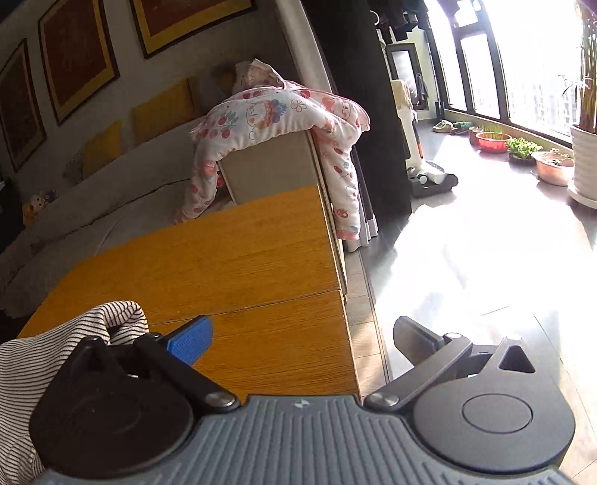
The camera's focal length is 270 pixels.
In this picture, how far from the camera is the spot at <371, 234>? It's roughly 1.21 m from the lens.
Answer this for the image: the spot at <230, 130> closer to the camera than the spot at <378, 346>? Yes
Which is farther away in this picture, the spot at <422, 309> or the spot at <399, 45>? I'd go with the spot at <399, 45>.
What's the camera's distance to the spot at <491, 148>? Its depth is about 1.78 m.
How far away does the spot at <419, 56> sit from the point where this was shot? It's about 2.75 m away.
